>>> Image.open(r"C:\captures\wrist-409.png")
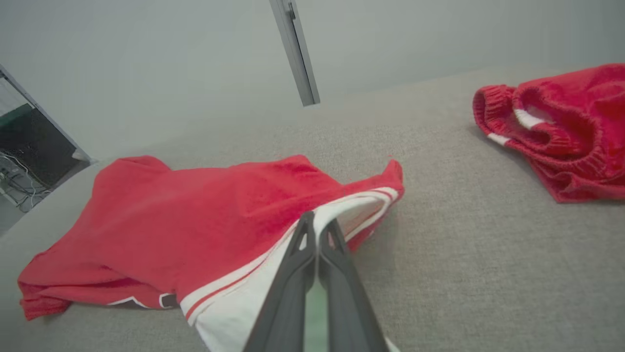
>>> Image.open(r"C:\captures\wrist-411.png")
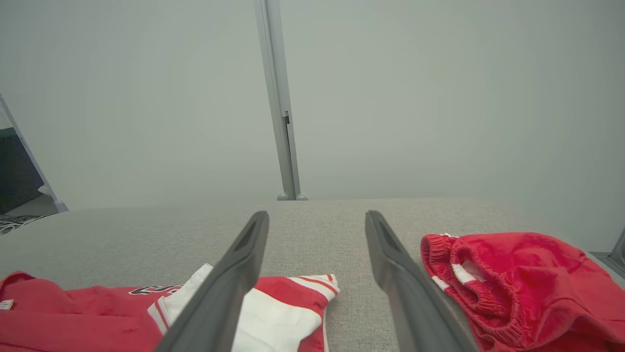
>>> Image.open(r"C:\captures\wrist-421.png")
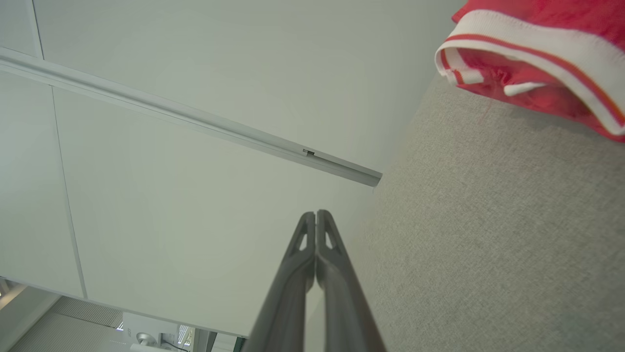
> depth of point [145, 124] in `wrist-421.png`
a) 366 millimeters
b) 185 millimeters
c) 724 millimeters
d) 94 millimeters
c
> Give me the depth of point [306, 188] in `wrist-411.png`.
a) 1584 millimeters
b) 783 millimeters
b
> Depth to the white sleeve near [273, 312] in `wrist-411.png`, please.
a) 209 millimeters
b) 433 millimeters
a
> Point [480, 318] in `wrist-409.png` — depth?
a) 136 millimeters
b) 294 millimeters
a
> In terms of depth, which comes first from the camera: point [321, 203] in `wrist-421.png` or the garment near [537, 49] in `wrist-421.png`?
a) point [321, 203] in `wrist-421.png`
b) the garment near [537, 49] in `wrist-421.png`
b
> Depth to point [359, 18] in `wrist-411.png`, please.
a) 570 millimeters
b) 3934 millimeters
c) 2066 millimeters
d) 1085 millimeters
a
